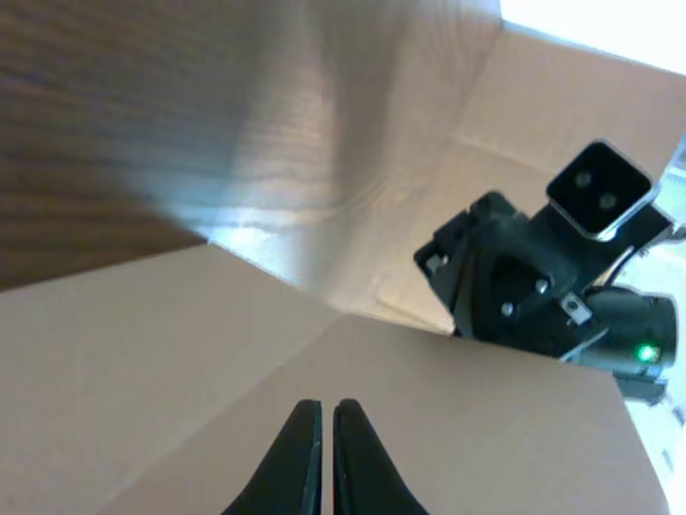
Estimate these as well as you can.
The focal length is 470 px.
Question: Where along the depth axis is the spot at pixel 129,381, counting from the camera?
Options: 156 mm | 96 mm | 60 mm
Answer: 156 mm

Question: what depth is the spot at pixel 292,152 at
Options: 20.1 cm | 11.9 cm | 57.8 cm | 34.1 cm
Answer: 34.1 cm

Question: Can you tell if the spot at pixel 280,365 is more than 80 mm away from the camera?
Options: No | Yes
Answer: Yes

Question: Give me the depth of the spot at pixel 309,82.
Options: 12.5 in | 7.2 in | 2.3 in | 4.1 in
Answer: 12.5 in

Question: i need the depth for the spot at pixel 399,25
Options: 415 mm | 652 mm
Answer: 415 mm

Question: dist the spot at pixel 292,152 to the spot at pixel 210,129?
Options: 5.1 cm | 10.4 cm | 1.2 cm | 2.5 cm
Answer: 10.4 cm

